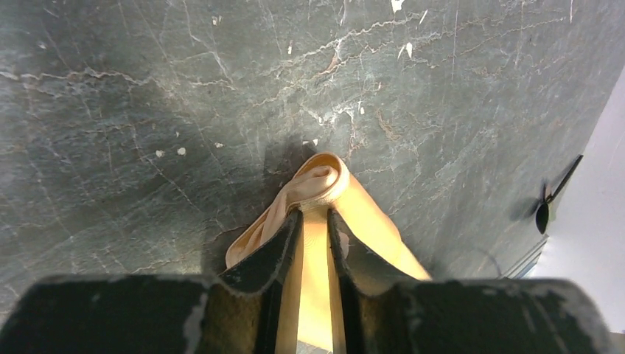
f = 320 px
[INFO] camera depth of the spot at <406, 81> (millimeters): 175
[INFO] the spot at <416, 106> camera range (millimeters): 190
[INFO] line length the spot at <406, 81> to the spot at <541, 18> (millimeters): 170
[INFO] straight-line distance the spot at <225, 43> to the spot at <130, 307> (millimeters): 96
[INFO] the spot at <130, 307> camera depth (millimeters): 32
